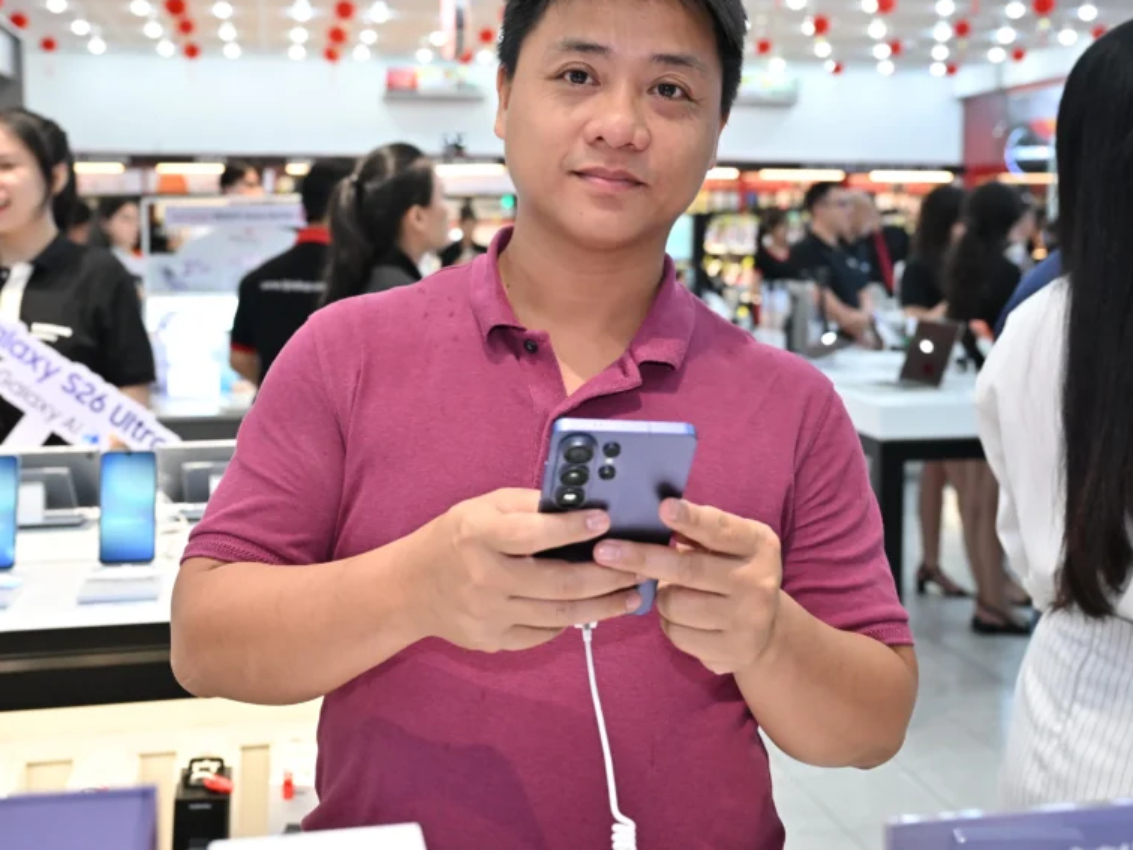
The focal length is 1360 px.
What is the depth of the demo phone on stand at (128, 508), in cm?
201.1
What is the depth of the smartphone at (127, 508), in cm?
201.1
